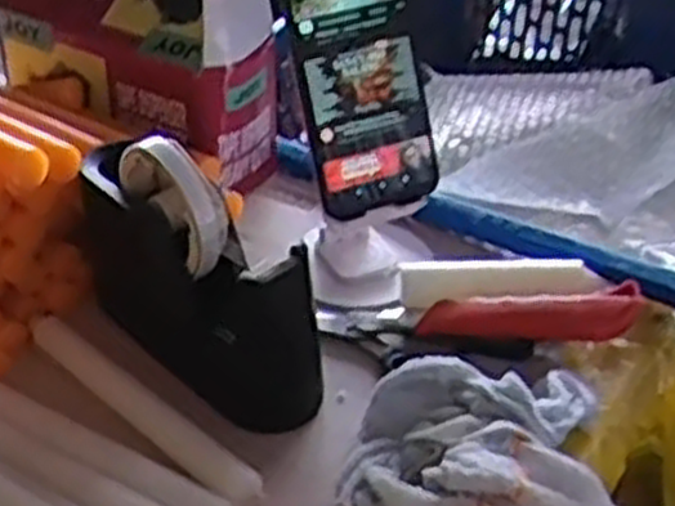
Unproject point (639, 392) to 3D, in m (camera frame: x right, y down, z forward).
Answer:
(0.168, 0.079, 0.595)

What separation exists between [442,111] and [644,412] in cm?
43.4

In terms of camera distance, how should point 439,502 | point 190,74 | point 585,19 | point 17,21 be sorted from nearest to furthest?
point 439,502
point 190,74
point 17,21
point 585,19

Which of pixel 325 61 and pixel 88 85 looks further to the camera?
pixel 88 85

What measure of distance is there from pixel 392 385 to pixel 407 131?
159 mm

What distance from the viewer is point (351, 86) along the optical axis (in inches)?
24.25

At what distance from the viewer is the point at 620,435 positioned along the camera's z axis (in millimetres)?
581

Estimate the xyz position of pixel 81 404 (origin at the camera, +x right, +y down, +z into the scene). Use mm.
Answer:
(-147, 87, 577)

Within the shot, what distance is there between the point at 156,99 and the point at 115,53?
5.2 cm

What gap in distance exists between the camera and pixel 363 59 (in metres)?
0.616

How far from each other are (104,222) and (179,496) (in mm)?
177

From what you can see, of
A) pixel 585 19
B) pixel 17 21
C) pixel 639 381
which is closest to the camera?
pixel 639 381

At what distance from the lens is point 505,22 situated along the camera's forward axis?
44.54 inches

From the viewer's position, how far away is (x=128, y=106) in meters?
0.753

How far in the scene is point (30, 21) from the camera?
0.778m

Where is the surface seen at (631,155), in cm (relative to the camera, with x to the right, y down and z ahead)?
(22.5, -7.4, 84.2)

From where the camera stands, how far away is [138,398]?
0.572m

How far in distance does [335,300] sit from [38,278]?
19.2 centimetres

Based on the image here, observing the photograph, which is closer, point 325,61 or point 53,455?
point 53,455

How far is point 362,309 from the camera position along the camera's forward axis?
0.656m

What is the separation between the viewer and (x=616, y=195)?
827 mm

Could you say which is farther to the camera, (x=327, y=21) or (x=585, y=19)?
(x=585, y=19)

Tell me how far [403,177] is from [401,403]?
15.0 centimetres
